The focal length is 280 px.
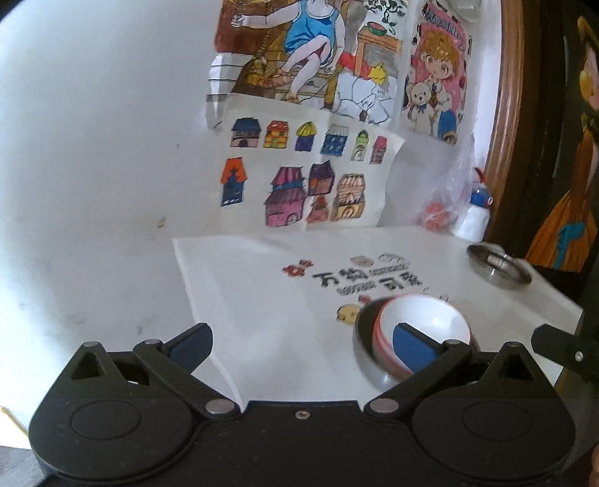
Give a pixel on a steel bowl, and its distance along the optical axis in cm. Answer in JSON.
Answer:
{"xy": [369, 360], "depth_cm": 20.6}

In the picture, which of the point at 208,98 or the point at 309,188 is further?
the point at 309,188

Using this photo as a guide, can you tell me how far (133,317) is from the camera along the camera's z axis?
17.48 inches

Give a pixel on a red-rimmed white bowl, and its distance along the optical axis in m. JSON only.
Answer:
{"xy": [423, 322], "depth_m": 0.246}

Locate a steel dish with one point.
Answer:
(500,266)

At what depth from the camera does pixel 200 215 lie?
0.428 metres

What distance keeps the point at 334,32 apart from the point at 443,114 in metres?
0.367

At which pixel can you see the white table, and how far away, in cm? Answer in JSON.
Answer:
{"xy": [262, 337], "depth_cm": 27.0}

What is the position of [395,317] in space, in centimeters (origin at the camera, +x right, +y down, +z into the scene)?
(8.5, 5.4, 24.2)

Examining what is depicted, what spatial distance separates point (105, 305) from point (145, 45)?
0.427 m

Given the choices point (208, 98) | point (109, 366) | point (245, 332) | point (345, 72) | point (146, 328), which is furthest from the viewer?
point (146, 328)

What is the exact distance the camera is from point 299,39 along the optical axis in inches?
13.92

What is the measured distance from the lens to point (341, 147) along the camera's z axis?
0.495m

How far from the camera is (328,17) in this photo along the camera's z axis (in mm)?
347

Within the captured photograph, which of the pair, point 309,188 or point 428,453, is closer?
point 428,453

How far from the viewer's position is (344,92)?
44.2cm

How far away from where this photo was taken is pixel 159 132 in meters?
0.336

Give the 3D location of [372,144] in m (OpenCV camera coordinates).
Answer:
(0.143, -0.230, 0.523)

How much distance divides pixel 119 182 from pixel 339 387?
393 millimetres

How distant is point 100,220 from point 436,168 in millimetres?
752

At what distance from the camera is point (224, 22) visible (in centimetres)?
28.8
